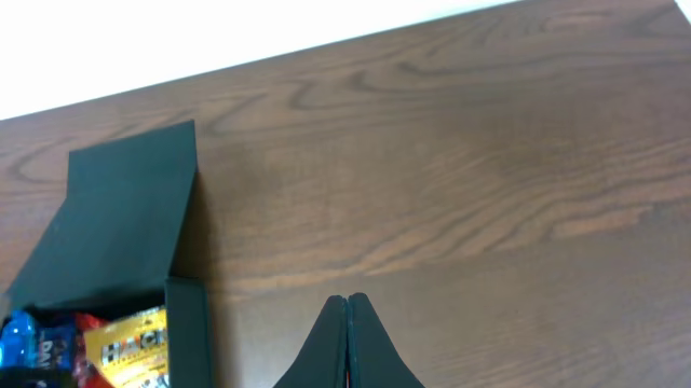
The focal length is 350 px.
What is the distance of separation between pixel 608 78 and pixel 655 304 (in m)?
0.286

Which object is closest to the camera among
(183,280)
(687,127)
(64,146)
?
(183,280)

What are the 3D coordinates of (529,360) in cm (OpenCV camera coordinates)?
(19.8, 17.9, 36.8)

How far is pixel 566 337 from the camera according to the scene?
14.58 inches

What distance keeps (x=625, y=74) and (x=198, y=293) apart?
613 millimetres

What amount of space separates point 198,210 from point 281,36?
11.07 inches

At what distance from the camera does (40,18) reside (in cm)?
45.7

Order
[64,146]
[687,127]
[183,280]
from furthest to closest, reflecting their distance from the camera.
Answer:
1. [64,146]
2. [687,127]
3. [183,280]

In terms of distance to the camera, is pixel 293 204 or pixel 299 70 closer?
pixel 293 204

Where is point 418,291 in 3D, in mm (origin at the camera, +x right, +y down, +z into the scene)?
(88, 115, 405)

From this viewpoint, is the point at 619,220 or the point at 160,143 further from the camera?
the point at 160,143

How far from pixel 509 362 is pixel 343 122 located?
13.79 inches

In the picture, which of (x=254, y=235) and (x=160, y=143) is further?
(x=160, y=143)

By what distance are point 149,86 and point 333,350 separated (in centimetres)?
60.8

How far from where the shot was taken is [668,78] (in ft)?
1.472

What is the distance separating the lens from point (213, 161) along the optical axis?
1.624 feet

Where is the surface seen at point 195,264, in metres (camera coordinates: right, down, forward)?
(-0.188, 0.094, 0.449)

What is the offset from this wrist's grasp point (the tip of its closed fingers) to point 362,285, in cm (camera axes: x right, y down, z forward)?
(2.4, 7.6, 32.0)

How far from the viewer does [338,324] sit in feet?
0.248

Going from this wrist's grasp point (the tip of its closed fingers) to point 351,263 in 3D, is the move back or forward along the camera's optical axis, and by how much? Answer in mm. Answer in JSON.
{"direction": "forward", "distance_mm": 330}

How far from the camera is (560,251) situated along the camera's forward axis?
1.307 feet

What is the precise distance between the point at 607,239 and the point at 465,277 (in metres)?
0.166

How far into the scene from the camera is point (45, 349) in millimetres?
370

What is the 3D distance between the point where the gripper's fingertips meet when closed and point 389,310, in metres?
0.328

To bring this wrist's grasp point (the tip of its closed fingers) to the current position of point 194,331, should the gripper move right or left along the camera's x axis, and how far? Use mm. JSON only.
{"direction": "left", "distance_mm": 165}

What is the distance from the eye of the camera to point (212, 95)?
1.748 ft

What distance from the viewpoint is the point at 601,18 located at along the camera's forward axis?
0.489 meters
